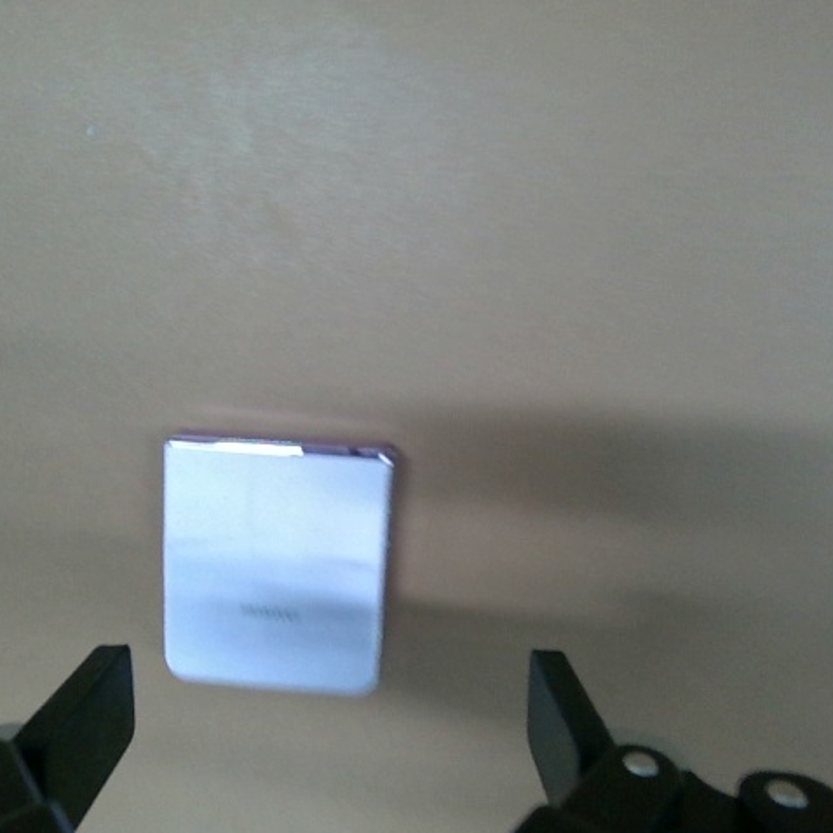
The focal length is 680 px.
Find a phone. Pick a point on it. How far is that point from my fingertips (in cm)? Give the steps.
Where the fingertips would meet: pixel (338, 666), depth ≈ 16.4 cm
Phone: pixel (276, 541), depth ≈ 21.9 cm
Ahead = object depth - fingertip depth = 21.9 - 16.4 = 5.5 cm
Right of the fingertips ≈ -2.4 cm
Down from the fingertips ≈ -2.1 cm
Distance = sqrt(ahead^2 + right^2 + down^2) = sqrt(5.5^2 + (-2.4)^2 + (-2.1)^2) = 6.4 cm
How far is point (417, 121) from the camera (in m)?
0.209
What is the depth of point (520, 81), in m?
0.204
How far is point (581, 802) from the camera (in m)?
0.095
